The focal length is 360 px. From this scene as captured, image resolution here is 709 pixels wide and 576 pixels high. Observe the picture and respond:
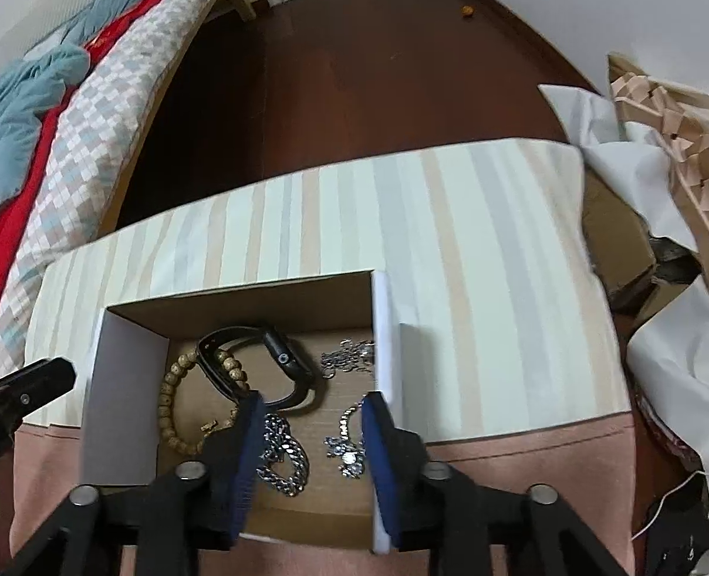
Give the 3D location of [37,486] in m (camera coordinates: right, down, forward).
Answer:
(-0.311, 0.196, 0.213)

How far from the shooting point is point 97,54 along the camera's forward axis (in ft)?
2.158

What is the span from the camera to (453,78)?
0.951m

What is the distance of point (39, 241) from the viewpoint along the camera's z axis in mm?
355

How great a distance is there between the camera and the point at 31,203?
0.386 m

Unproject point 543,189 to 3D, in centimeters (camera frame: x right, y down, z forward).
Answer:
(14.1, -7.4, 23.6)

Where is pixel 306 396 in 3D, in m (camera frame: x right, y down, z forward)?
(-0.028, 0.066, 0.212)

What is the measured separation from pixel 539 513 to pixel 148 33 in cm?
108.9

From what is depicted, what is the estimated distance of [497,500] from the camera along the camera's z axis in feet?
0.232

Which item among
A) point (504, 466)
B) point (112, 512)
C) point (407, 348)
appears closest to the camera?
point (112, 512)

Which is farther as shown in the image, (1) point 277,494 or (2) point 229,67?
(2) point 229,67

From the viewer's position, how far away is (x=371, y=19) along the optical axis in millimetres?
1228

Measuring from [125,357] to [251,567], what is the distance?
6.41 inches

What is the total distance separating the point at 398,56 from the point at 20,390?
1.308m

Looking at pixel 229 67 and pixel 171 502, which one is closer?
pixel 171 502

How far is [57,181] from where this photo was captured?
15.93 inches

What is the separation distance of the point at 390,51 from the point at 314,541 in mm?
1354

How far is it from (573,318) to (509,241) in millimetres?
65

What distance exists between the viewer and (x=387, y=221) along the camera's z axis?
25.3 cm

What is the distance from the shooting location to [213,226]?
0.288m

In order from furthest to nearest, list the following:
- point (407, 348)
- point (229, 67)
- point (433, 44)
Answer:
point (229, 67) → point (433, 44) → point (407, 348)

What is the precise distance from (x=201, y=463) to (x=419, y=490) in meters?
0.053

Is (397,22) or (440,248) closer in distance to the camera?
(440,248)
